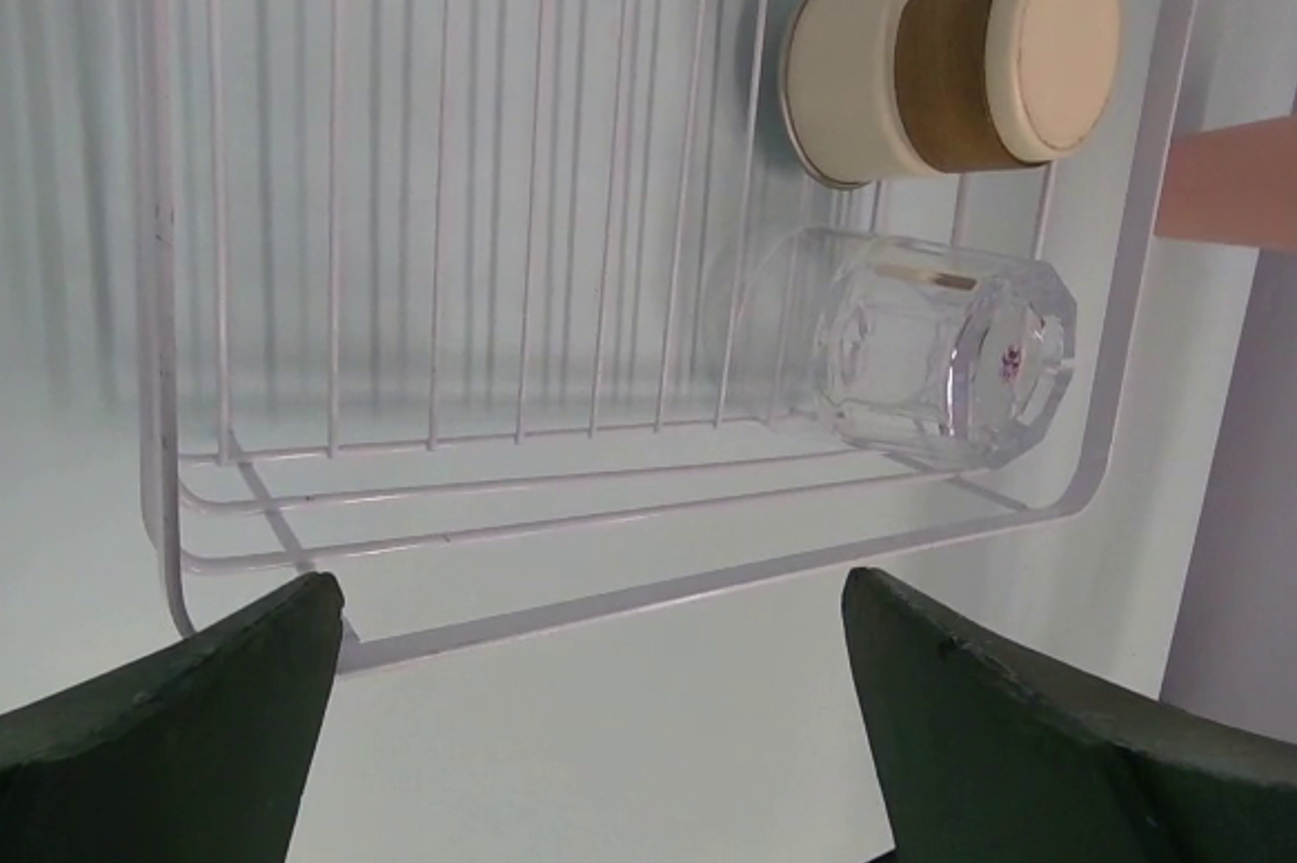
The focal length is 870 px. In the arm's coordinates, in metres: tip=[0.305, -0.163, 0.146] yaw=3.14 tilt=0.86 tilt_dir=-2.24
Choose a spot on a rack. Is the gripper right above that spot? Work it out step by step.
Rack: pixel (461, 190)
Spot straight below the gripper: (331, 461)
Offset right in the picture ~ 0.050 m
Offset up in the picture ~ 0.078 m
Picture right, in the arm's axes = (cos(yaw), sin(yaw)) = (cos(3.14), sin(3.14)) = (-1.000, 0.002)
Picture up, in the arm's axes = (-sin(yaw), cos(yaw)) = (-0.002, -1.000)
Move = offset right * picture right + offset up * picture up = 0.050 * (-1.000, 0.002) + 0.078 * (-0.002, -1.000) = (-0.050, -0.078) m
New position = tip + move = (0.305, -0.163) + (-0.050, -0.078) = (0.255, -0.241) m
Length of the move = sqrt((-0.050)**2 + (-0.078)**2) = 0.093 m
Lined up (within 0.02 m)? 0.093 >= 0.02, so no
